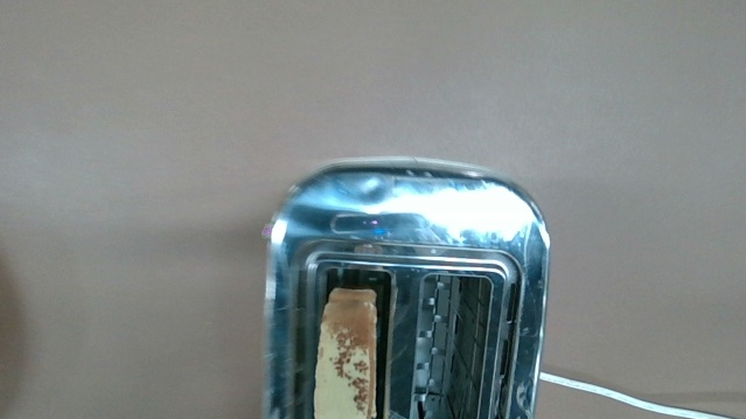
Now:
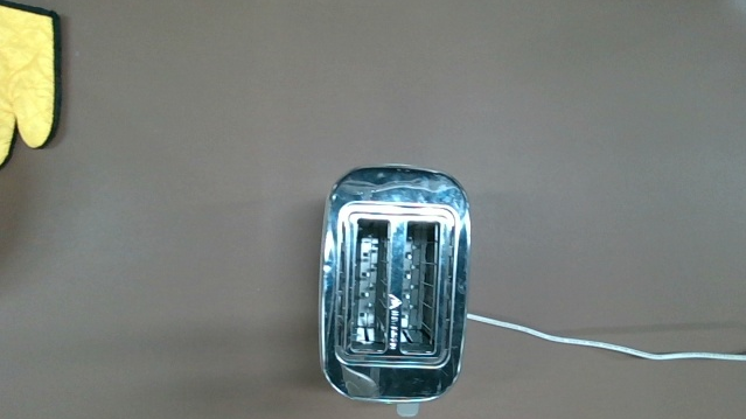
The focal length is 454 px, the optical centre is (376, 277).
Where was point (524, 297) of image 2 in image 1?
[611, 344]
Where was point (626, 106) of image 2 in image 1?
out of view
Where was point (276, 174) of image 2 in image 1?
[228, 149]
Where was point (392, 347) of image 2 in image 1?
out of view
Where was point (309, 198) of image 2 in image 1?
[281, 188]
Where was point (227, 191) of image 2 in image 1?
[155, 177]
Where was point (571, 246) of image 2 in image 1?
[695, 269]
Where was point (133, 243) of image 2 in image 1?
[27, 252]
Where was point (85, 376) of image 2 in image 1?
out of view
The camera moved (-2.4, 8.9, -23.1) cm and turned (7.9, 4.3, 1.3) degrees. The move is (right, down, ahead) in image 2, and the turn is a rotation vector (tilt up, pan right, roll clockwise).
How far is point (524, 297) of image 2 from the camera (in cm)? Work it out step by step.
In image 1: (611, 344)
Lens distortion: small
With the camera's turn undone = (611, 344) rotated by (-7.9, -4.3, -1.3) degrees = (577, 401)
Parallax in y = 401 − 297 = 104 px
Pixels from centre = 401 − 277 = 124 px
Depth = (focal length × move down − pixels from centre × move ahead) ÷ parallax = (454 × 8.9 − 124 × (-23.1)) ÷ 104 = (4040.6 − (-2864.4)) ÷ 104 = 6905 ÷ 104 = 66.4 cm
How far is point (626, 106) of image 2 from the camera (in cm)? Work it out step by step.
In image 1: out of view, so can't triangulate
Estimated depth ≈ 65.3 cm
